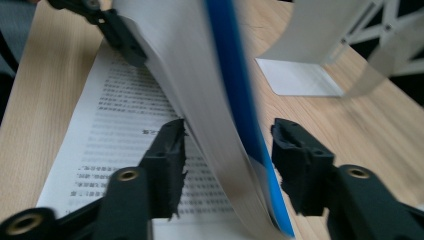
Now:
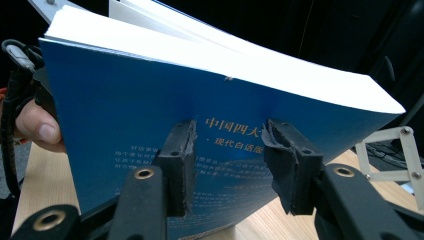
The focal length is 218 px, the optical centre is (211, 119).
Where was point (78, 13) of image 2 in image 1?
moved
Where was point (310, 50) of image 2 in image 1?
out of view
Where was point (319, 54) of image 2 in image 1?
out of view
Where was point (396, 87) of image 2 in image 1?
out of view
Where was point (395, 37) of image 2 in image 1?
out of view
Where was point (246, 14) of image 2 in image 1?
out of view
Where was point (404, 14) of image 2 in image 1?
out of view
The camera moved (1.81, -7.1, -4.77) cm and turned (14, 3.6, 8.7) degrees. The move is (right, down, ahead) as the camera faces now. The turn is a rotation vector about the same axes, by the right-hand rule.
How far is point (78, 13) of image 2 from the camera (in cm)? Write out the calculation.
Match in image 1: it moved, so can't triangulate
Depth ≈ 9.6 cm
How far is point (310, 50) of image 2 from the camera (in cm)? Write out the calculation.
Match in image 1: out of view, so can't triangulate
Depth ≈ 123.6 cm
